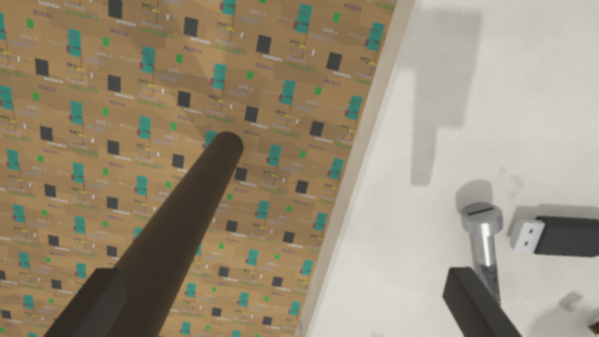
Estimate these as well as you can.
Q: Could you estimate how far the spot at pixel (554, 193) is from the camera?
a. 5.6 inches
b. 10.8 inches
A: a. 5.6 inches
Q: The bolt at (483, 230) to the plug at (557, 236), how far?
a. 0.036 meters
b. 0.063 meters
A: a. 0.036 meters
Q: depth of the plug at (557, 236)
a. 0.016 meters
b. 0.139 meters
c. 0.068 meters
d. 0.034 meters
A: b. 0.139 meters
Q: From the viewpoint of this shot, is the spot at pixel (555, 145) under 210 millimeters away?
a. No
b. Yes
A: b. Yes
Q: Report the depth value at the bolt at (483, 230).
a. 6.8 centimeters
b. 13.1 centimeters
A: b. 13.1 centimeters
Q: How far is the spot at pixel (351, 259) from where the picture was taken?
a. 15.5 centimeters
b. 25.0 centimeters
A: a. 15.5 centimeters
